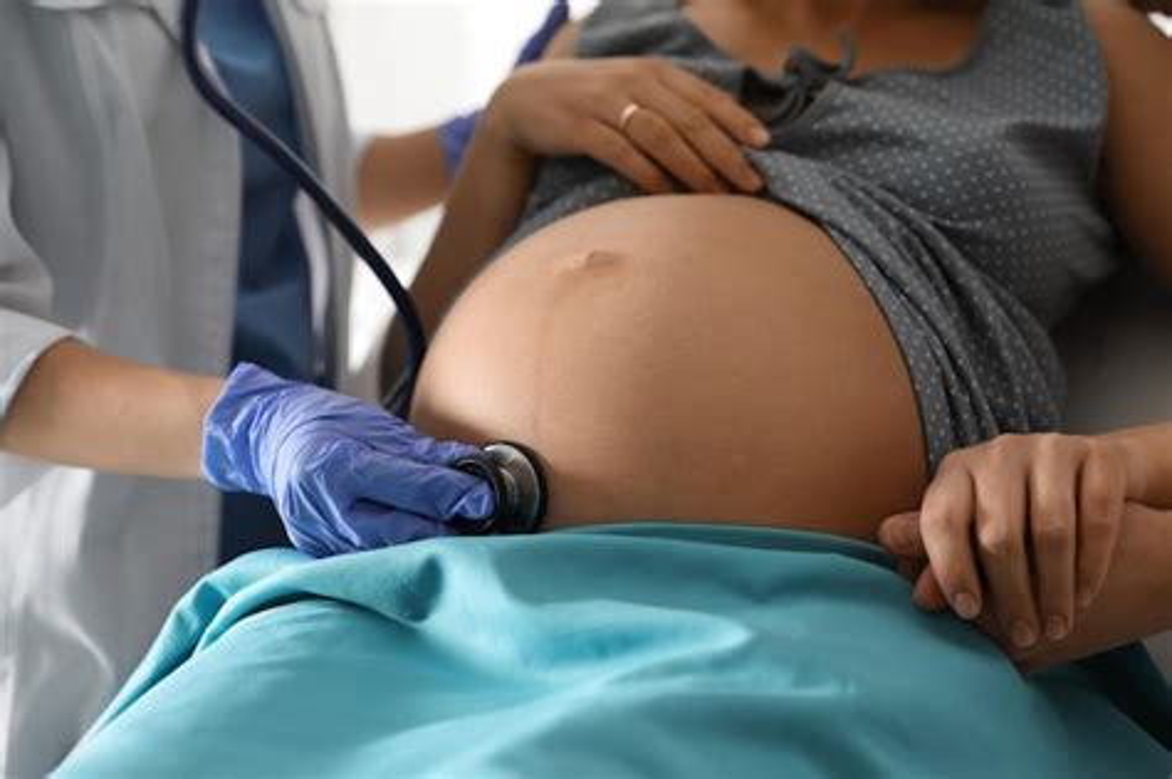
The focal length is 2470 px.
Of the doctor's blue latex glove at (335, 466) and the spot at (1153, 223), the camera is farther from the spot at (1153, 223).
Of the spot at (77, 273) and the stethoscope chest piece at (508, 488), the camera is farther from the spot at (77, 273).
Of the spot at (582, 557) and the spot at (841, 53), the camera is farther from the spot at (841, 53).
